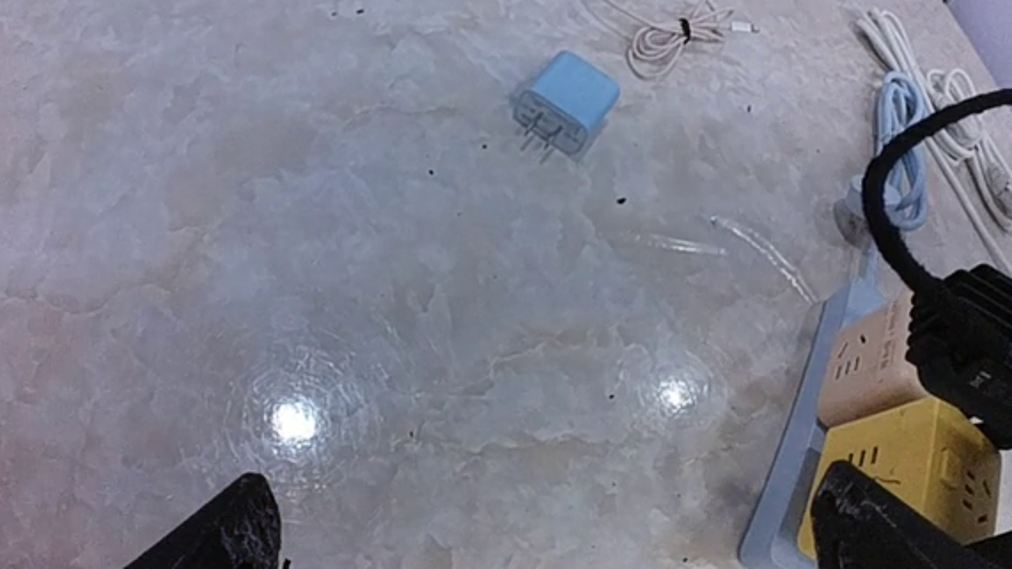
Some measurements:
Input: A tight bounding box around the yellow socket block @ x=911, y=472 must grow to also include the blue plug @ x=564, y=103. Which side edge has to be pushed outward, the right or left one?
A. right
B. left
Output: B.
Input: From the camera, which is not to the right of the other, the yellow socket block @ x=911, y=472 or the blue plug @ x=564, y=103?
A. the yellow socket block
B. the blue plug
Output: B.
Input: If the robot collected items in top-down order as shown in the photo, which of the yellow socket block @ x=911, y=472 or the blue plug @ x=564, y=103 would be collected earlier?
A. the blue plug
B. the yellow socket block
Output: A.
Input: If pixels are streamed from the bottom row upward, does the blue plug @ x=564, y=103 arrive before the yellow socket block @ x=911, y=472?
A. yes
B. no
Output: B.
